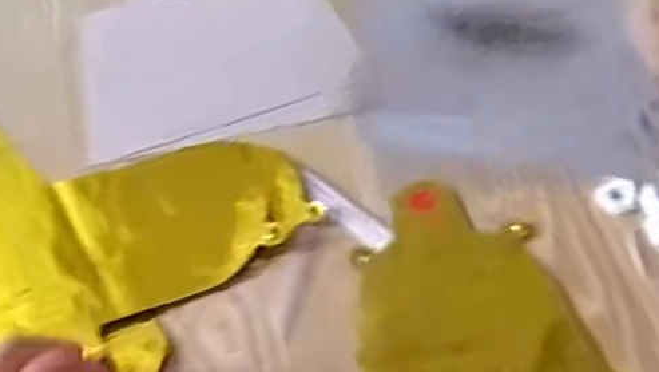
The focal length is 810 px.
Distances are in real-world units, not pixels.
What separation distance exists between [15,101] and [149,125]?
0.11 meters

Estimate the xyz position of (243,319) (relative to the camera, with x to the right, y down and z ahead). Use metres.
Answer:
(-0.049, 0.076, 0.463)

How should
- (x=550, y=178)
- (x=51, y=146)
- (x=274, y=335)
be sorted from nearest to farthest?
(x=274, y=335), (x=550, y=178), (x=51, y=146)

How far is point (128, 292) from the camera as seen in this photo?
0.47m

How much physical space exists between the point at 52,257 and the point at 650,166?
38.1cm

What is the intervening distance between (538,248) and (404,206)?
8.5 cm

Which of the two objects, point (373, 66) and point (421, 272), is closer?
point (421, 272)

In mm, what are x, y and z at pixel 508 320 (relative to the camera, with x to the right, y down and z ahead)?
(101, 75, 457)

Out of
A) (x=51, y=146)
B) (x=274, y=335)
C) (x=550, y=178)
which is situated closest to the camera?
(x=274, y=335)

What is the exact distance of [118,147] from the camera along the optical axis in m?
0.56

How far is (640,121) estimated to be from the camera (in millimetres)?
547

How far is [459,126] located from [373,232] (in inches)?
4.33

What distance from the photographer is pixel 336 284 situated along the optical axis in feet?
1.57

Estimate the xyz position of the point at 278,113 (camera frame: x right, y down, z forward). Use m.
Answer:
(-0.036, -0.051, 0.573)

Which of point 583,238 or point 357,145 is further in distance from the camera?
point 357,145

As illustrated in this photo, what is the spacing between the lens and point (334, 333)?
45.8cm

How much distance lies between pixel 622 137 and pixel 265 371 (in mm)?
279

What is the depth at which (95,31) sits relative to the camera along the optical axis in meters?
0.66

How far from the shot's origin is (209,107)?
593 mm

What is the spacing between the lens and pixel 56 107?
1.977ft

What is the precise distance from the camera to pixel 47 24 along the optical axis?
0.66 m

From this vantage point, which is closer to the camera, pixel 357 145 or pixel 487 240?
pixel 487 240

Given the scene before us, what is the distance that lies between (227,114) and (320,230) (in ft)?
0.44
